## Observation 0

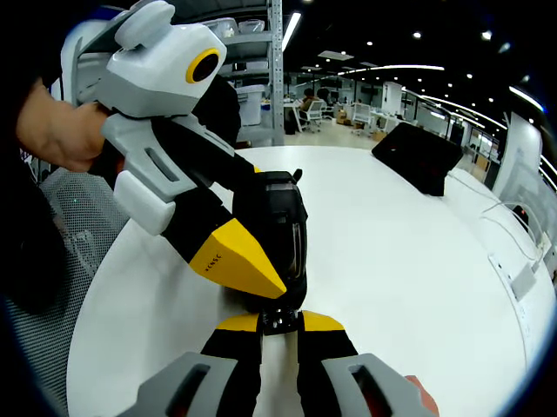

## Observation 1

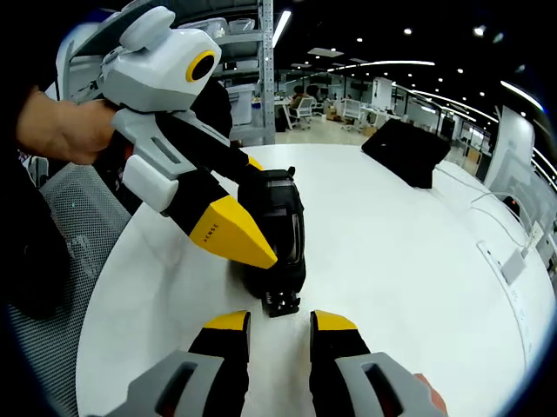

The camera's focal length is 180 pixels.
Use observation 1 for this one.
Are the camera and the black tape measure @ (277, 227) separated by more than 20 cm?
no
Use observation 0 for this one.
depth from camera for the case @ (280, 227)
9.8 cm
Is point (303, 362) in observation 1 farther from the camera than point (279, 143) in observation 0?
no
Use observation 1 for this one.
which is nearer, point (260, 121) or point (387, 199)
point (387, 199)
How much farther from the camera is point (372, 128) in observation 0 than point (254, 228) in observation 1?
360.3 cm
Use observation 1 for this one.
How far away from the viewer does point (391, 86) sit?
377.4 cm
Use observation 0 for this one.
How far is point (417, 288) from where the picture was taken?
13.9 cm
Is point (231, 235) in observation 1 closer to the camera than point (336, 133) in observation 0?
yes
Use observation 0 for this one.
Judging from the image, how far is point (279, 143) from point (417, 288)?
92.2 cm
